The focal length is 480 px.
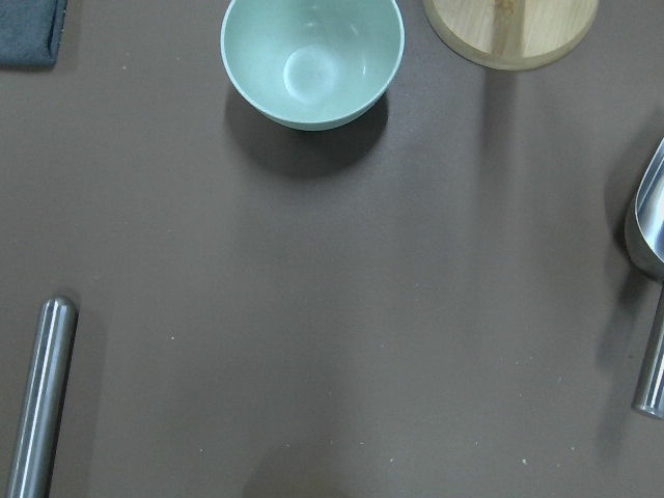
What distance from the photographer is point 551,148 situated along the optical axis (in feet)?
1.282

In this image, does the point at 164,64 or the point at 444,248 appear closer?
the point at 444,248

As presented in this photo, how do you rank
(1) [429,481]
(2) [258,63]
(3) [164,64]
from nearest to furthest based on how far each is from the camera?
(1) [429,481]
(2) [258,63]
(3) [164,64]

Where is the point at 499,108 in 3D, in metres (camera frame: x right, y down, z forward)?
(0.138, -0.115, 0.398)

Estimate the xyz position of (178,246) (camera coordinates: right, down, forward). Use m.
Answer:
(-0.124, -0.001, 0.386)

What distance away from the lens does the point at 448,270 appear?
377mm

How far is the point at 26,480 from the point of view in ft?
1.117

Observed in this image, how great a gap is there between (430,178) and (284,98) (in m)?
0.136

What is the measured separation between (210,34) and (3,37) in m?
0.176

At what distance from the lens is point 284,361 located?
36.8cm

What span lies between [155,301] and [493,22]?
0.358m

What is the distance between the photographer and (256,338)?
0.372 metres

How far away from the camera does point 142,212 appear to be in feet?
1.283

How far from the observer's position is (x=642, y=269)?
0.350m

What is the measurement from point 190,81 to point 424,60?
20.0cm

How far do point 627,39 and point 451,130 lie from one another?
0.561 feet

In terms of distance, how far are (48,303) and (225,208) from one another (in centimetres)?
15.1

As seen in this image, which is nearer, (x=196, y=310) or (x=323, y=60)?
(x=196, y=310)

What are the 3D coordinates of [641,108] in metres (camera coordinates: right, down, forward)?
(0.255, -0.115, 0.395)

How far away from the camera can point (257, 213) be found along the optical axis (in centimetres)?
38.8

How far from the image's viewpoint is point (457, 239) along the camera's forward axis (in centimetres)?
38.0

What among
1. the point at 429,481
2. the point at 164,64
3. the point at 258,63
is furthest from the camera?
the point at 164,64

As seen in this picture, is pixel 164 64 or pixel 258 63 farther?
pixel 164 64
